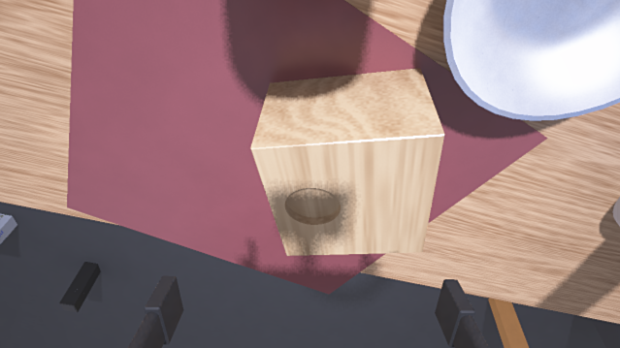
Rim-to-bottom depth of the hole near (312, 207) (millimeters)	6 mm
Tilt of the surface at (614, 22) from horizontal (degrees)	32 deg
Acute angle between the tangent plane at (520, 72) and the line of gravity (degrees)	47 deg
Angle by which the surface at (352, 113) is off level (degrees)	90 deg
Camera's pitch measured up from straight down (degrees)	43 deg
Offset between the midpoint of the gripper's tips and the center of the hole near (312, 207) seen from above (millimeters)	23 mm
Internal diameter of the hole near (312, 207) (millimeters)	32 mm
